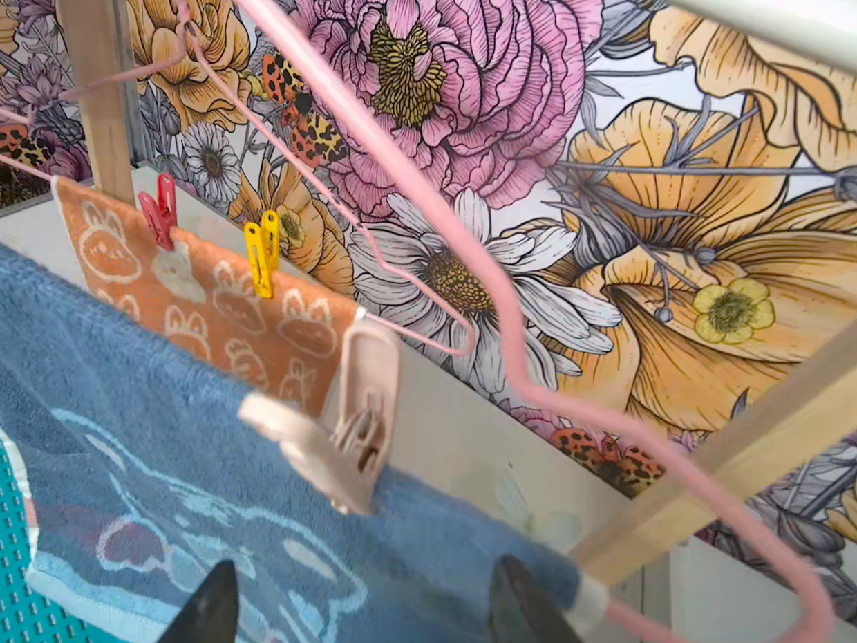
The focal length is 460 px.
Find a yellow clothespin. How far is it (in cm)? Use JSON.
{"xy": [262, 252], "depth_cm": 31.6}
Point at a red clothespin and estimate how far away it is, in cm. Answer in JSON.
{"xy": [158, 211], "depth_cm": 32.6}
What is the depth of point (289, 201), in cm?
67.2
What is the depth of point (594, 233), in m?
0.451
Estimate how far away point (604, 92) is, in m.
0.394
